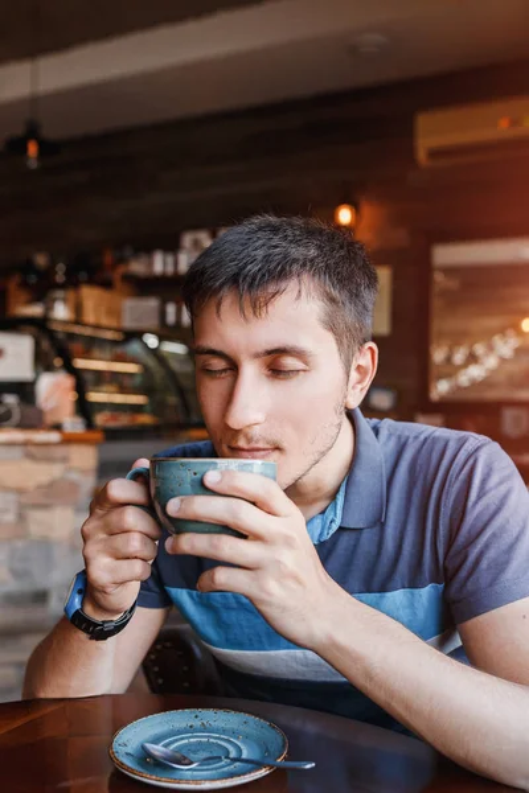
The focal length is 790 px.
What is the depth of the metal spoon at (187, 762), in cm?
85.6
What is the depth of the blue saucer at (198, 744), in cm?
90.5
